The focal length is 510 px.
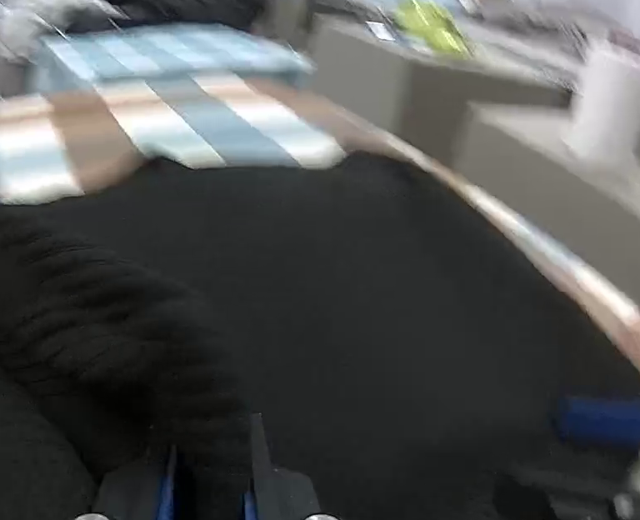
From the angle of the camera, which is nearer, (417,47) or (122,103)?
(122,103)

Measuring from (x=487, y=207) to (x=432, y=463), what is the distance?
0.291m

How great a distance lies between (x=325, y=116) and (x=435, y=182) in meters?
0.220

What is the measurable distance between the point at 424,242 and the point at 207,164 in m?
0.171

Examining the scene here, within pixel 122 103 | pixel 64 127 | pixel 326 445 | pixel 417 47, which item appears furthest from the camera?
pixel 417 47

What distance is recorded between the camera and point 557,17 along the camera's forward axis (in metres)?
2.579

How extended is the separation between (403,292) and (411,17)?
0.967 metres

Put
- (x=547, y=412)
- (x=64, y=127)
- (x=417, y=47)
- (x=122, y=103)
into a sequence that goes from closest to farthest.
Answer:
(x=547, y=412) → (x=64, y=127) → (x=122, y=103) → (x=417, y=47)

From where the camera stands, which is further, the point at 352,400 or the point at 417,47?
the point at 417,47

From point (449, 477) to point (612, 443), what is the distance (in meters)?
0.096

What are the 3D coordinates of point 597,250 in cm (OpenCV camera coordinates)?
(26.3, -1.3, 43.0)

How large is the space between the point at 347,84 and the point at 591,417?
890 millimetres

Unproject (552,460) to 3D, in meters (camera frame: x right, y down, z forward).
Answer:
(0.112, 0.088, 0.207)

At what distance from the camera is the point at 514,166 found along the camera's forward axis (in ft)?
1.639

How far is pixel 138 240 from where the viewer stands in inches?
11.27

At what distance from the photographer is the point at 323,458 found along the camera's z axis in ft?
0.614

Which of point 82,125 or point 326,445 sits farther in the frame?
point 82,125

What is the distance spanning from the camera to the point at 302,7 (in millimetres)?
2609

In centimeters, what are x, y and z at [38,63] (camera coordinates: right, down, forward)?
(-78.9, -59.8, 126.1)

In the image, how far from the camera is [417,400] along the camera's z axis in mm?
222

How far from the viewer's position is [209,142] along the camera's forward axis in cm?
46.5

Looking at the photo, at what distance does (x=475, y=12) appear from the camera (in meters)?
2.815

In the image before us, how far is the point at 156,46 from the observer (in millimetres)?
1242
